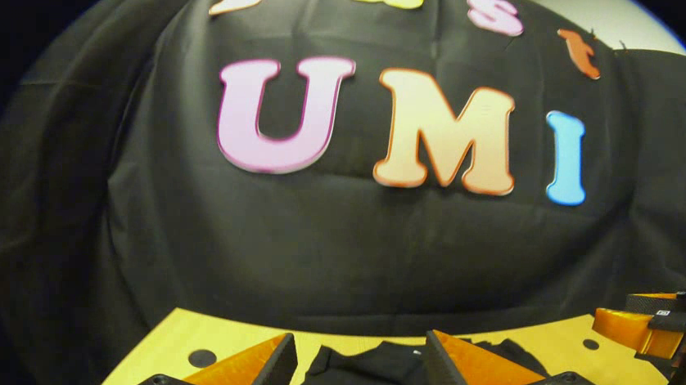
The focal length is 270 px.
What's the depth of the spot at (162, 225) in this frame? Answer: That's 54.1 centimetres.
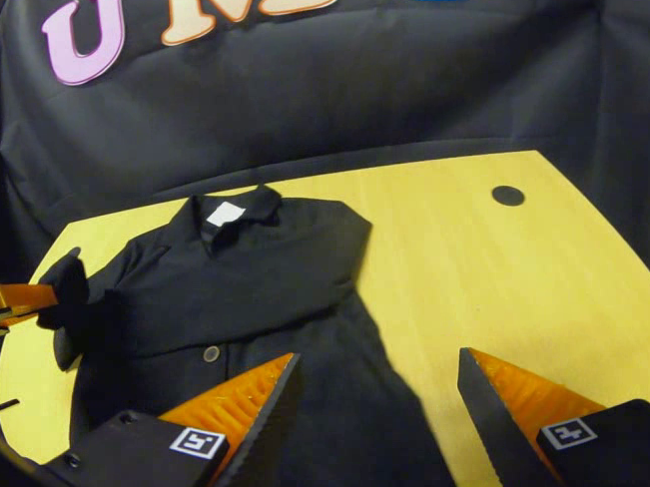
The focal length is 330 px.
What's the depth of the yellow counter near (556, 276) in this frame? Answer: That's 31.2 centimetres.
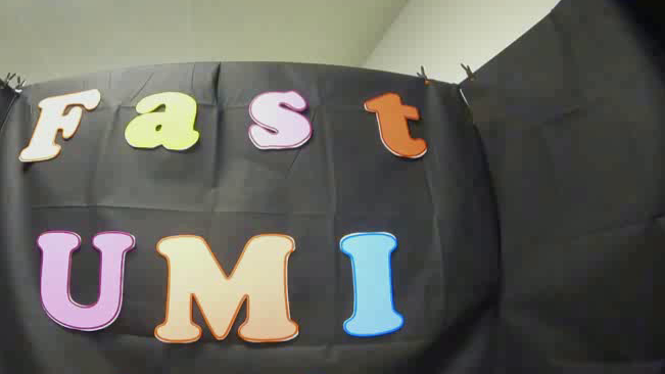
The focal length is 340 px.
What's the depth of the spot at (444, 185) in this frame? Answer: That's 106.3 centimetres.
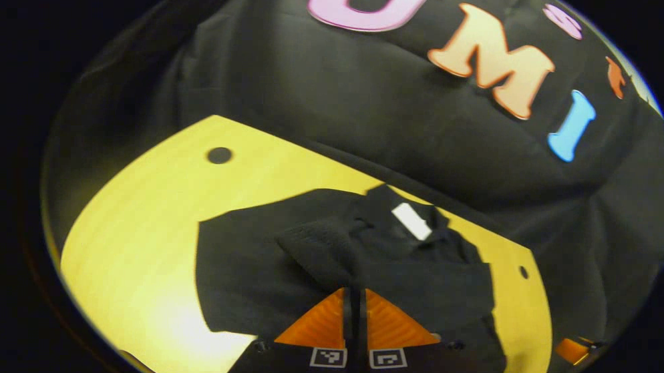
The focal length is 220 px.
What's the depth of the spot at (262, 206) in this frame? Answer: That's 28.3 centimetres.
